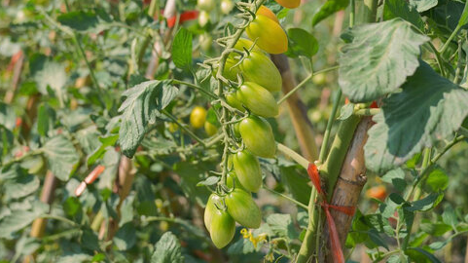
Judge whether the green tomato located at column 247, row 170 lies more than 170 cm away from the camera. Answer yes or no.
No
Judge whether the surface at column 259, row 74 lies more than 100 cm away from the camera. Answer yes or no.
No
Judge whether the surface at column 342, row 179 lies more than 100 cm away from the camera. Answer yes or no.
No
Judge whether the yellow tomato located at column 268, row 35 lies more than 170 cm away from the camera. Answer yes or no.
No
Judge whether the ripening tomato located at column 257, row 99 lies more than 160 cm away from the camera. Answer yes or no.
No
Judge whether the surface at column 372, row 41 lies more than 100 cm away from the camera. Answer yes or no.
No
